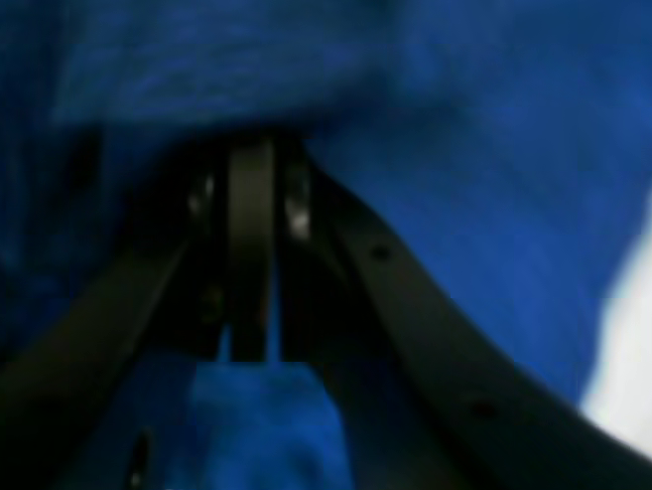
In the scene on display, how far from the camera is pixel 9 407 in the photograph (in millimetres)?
54

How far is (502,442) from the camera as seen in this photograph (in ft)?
0.183

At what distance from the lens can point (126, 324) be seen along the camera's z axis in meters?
0.066

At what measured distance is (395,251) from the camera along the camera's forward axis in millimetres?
83

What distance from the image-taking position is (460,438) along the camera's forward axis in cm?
5.6

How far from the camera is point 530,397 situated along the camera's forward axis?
0.061 m

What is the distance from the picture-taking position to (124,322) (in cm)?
6.7

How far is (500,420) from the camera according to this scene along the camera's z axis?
5.8 cm
